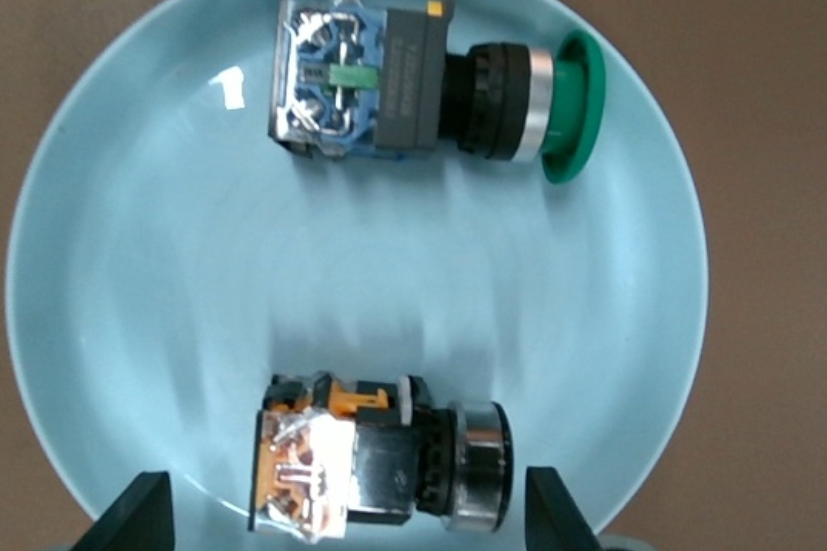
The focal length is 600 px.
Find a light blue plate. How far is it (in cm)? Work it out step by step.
Pixel: (191, 260)
Edges: (8, 280), (706, 280)
Size in pixels = 706 − 8 = 698 px
True size ≈ 18.3 cm
Distance from the camera = focal length × true size / size in pixels = 600 × 18.3 / 698 = 15.7 cm
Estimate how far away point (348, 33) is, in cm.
13.9
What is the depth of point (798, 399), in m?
0.193
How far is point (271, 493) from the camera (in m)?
0.151
